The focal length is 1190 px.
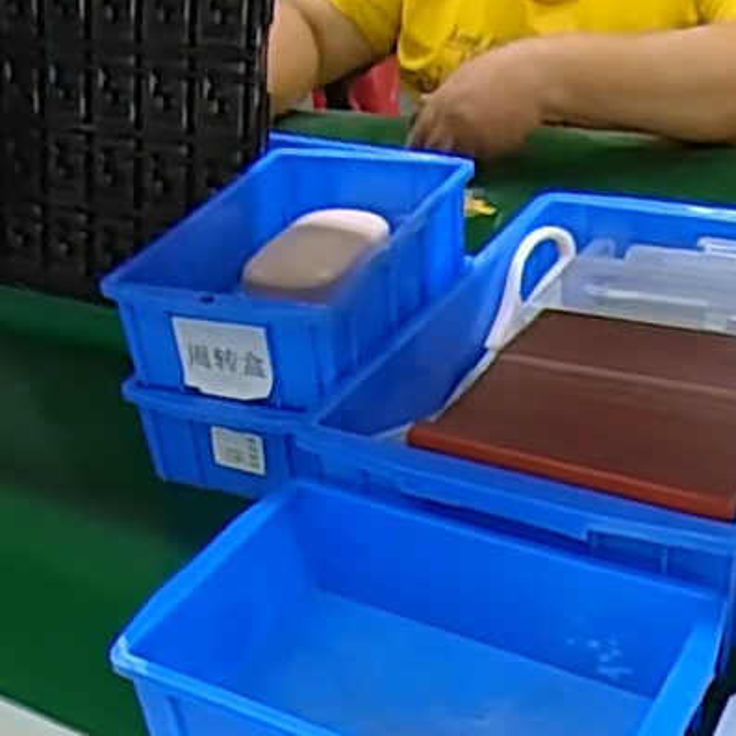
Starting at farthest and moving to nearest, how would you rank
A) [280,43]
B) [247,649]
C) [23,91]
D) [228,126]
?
1. [280,43]
2. [23,91]
3. [228,126]
4. [247,649]

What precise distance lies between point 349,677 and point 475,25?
0.90 metres

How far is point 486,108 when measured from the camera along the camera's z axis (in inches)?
39.25

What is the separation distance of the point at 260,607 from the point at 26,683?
31.7 centimetres

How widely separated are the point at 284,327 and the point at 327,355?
2.6 cm

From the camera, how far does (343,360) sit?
0.59m

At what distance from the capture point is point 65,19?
0.90 metres

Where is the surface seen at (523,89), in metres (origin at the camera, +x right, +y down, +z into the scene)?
(0.127, -0.228, 0.995)

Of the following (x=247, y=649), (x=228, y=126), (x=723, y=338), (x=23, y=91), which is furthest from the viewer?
(x=23, y=91)

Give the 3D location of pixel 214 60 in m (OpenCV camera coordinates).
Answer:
(-0.106, -0.212, 0.824)

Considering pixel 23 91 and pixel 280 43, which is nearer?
pixel 23 91

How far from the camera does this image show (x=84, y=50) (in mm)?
894

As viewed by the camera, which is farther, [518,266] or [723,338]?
[518,266]

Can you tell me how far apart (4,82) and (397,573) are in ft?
1.92

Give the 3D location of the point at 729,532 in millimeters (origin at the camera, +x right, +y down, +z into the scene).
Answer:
(138, 63, 460)

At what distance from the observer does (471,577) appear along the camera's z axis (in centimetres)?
52.1

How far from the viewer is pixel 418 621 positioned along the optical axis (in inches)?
21.23

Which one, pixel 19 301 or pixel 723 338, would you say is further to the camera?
pixel 19 301

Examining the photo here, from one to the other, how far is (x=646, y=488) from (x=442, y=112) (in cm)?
59.0

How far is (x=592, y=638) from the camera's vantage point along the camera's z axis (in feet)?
1.61

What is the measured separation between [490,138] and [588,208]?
26.8 centimetres

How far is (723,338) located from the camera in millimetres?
595

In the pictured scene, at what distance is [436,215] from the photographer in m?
0.69
